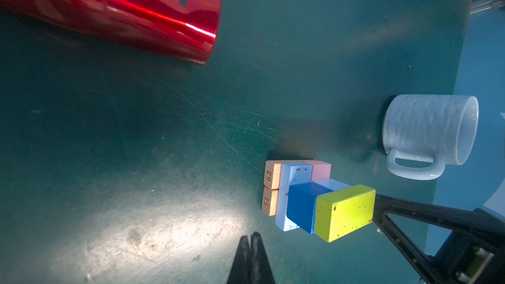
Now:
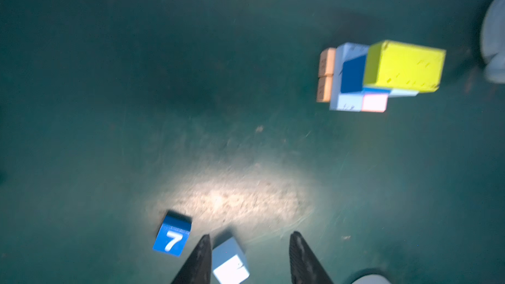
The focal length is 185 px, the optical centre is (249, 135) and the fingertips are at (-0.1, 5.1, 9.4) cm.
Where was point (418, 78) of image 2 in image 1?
[359, 222]
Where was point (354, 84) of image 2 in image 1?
[302, 220]
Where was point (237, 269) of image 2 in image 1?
out of view
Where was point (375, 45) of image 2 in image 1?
[325, 201]
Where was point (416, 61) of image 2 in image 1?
[358, 206]
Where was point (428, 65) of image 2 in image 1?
[365, 206]
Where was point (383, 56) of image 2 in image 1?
[333, 216]
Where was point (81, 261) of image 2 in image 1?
out of view
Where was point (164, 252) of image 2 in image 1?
out of view
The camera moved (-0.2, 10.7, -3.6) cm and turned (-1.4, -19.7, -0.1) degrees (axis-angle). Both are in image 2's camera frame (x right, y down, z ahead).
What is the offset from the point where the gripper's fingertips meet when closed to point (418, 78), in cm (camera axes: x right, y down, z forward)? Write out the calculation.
Match in image 1: (359, 222)
Lens distortion: small
Without the rotation = (359, 222) rotated by (1.4, 19.7, 0.1) degrees = (470, 246)
Shift in y = 246 - 78 = 168 px
Pixels from centre = 246 - 135 = 111 px
Depth = (focal length * move down - pixels from centre * move ahead) / shift = (185 * 10.7 - 111 * (-3.6)) / 168 = (1979.5 - (-399.6)) / 168 = 2379.1 / 168 = 14.2 cm
Right of the camera: about 13.0 cm
Down from the camera: about -4.1 cm
From the fingertips = (right, down, depth) - fingertips = (13.0, -4.1, 14.2) - (-0.1, 5.1, 9.4) = (13.1, -9.2, 4.8) cm
Between the fingers? no
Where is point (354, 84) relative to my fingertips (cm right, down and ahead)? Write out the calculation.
Match in image 1: (302, 220)
Lens distortion: small
Without the rotation = (302, 220) rotated by (1.4, 19.7, 0.1) degrees = (380, 230)
Shift in y = 230 - 84 = 146 px
Pixels from centre = 230 - 135 = 95 px
Depth = (focal length * move down - pixels from centre * move ahead) / shift = (185 * 10.7 - 95 * (-3.6)) / 146 = (1979.5 - (-342)) / 146 = 2321.5 / 146 = 15.9 cm
Right of the camera: about 9.1 cm
Down from the camera: about -4.1 cm
From the fingertips = (right, down, depth) - fingertips = (9.1, -4.1, 15.9) - (-0.1, 5.1, 9.4) = (9.2, -9.2, 6.5) cm
Between the fingers? no
